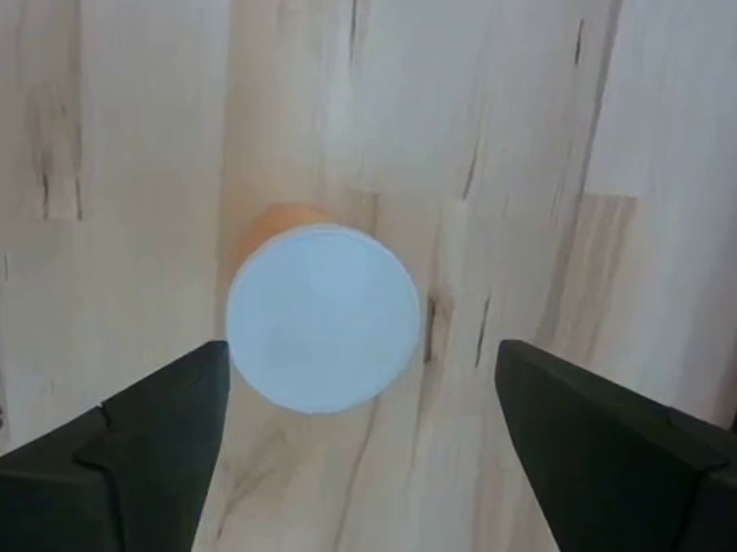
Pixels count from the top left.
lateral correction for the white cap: left by 0.009 m
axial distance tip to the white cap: 0.013 m
